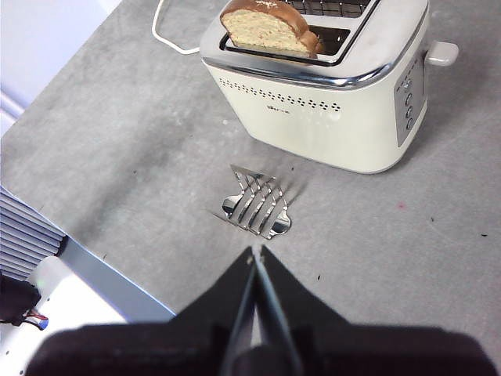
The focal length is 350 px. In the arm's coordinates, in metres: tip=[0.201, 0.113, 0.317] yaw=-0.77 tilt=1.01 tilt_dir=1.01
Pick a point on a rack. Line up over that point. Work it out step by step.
Rack: at (257, 202)
Spot straight below the gripper: below the picture
Offset right in the picture ≈ -0.095 m
Offset up in the picture ≈ 0.228 m
Picture right, in the arm's axes = (cos(yaw), sin(yaw)) = (cos(-0.77), sin(-0.77)) = (0.718, -0.696)
Picture up, in the arm's axes = (-sin(yaw), cos(yaw)) = (0.696, 0.718)
Move = offset right × picture right + offset up × picture up = -0.095 × (0.718, -0.696) + 0.228 × (0.696, 0.718) = (0.090, 0.230) m
Goal = tip + move = (0.201, 0.113) + (0.090, 0.230) = (0.291, 0.343) m
Length of the move = √(0.090² + 0.230²) = 0.247 m
Already lined up (within 0.02 m)? 0.247 ≥ 0.02, so no
